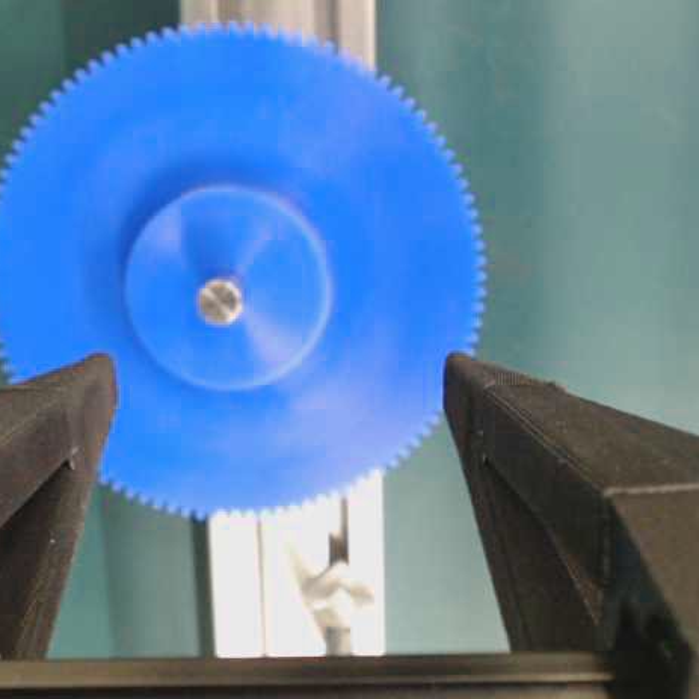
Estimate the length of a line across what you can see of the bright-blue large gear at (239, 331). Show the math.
Actual span ≈ 14.7 cm
Edge pixels: (207, 28), (259, 509)
Span in pixels = √((259 − 207)² + (509 − 28)²) = 484 px
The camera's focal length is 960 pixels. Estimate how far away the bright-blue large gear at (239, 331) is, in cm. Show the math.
Distance from the camera = focal length × actual span ÷ span in pixels = 960 × 14.7 ÷ 484 = 29.2 cm
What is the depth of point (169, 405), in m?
0.30
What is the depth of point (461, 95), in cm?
32.6
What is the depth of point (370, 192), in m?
0.28
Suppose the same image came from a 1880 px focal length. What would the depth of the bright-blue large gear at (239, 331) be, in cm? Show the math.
Distance from the camera = focal length × actual span ÷ span in pixels = 1880 × 14.7 ÷ 484 = 57.1 cm
